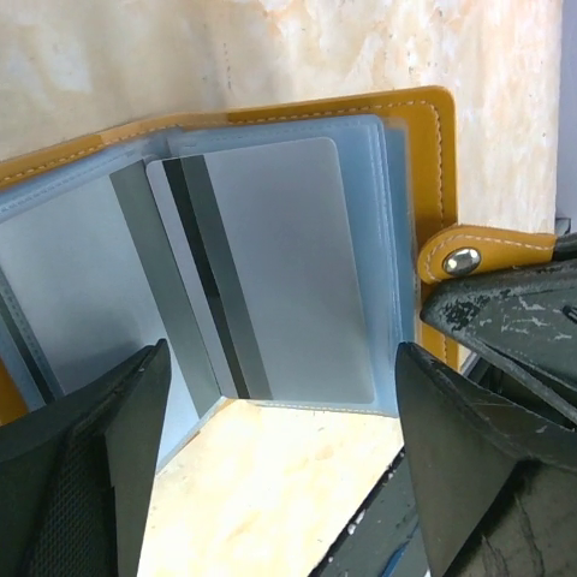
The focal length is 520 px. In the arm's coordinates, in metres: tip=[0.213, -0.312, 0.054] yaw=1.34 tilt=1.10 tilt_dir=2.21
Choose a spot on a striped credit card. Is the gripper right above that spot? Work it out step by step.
Striped credit card: at (291, 265)
Spot straight below the gripper: (236, 347)
Offset right in the image ≈ -0.001 m
Offset up in the image ≈ 0.026 m
Image right, in the arm's axes = (cos(yaw), sin(yaw)) = (cos(1.34), sin(1.34)) = (0.229, 0.973)
Image up, in the arm's axes = (-sin(yaw), cos(yaw)) = (-0.973, 0.229)
Move = offset right × image right + offset up × image up = -0.001 × (0.229, 0.973) + 0.026 × (-0.973, 0.229) = (-0.026, 0.005) m
New position = tip + move = (0.213, -0.312) + (-0.026, 0.005) = (0.187, -0.307) m
Length of the move = √((-0.026)² + 0.005²) = 0.026 m
Lined up (within 0.02 m)? 0.026 ≥ 0.02, so no
